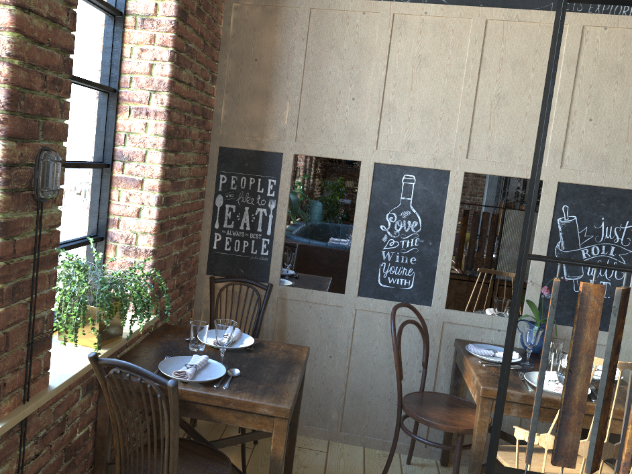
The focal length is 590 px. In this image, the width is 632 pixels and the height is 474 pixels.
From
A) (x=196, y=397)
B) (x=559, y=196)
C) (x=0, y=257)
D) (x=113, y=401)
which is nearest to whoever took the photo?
(x=0, y=257)

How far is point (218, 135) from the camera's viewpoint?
11.1 feet

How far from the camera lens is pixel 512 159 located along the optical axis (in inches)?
130

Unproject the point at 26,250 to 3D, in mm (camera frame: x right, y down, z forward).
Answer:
(-806, 38, 1582)

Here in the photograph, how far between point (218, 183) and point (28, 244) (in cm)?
189

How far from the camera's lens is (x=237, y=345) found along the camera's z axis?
2750mm

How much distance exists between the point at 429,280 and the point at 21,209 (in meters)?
2.38

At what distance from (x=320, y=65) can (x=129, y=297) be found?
1763 mm

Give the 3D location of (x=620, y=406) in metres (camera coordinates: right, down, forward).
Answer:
(1.28, 0.71, 2.67)

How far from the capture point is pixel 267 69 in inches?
131

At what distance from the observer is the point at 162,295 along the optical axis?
288cm

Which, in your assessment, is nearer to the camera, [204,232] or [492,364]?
[492,364]

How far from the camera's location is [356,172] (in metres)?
3.37

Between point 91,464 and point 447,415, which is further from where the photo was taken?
point 447,415

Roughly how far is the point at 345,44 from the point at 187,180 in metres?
1.17

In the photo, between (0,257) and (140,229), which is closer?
(0,257)

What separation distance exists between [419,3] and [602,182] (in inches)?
53.6

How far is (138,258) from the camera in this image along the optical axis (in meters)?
2.70

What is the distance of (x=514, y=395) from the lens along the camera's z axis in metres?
2.66

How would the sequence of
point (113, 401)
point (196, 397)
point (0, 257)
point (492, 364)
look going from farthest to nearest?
point (492, 364), point (196, 397), point (113, 401), point (0, 257)

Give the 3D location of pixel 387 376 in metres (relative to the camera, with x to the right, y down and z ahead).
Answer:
(0.41, 0.80, 3.48)

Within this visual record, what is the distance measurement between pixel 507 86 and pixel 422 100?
44 centimetres

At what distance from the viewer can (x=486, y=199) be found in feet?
10.9
